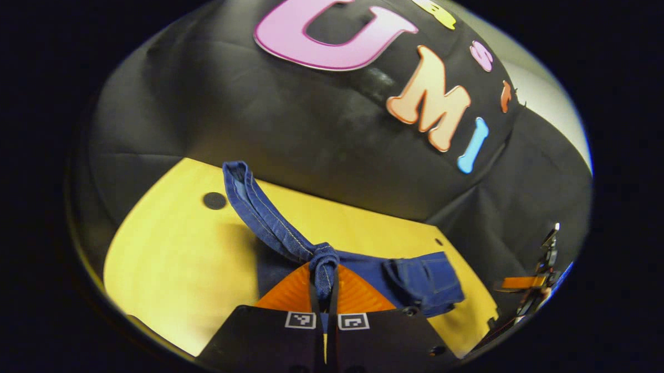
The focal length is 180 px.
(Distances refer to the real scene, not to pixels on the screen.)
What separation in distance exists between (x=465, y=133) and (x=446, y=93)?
0.20m

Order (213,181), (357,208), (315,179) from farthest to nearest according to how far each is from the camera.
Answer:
(357,208)
(315,179)
(213,181)

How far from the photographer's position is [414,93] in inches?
14.33

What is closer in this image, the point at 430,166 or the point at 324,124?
the point at 324,124

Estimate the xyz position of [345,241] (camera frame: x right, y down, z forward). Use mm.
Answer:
(34, 151, 414)

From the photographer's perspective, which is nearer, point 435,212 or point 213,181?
point 213,181

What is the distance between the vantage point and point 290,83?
303mm

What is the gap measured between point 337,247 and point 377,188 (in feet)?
0.82

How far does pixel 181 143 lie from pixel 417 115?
0.61 m

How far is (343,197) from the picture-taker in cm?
53.2

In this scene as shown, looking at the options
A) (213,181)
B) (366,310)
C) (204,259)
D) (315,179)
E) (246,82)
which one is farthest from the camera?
(315,179)

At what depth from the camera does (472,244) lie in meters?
0.65

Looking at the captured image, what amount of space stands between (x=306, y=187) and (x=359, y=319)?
1.419ft

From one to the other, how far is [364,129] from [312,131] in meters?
0.13

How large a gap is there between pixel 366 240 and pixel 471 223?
0.68 m

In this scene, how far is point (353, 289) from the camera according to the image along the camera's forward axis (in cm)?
9.4

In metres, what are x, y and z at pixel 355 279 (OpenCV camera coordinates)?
(0.017, 0.074, 0.108)

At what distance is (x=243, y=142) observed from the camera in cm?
35.7

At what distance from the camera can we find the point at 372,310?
0.228 feet

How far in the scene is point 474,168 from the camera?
0.60m

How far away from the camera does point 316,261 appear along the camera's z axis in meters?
0.13

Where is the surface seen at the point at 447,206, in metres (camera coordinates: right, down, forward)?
(0.541, 0.102, 0.700)

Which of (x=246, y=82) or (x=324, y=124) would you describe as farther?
(x=324, y=124)
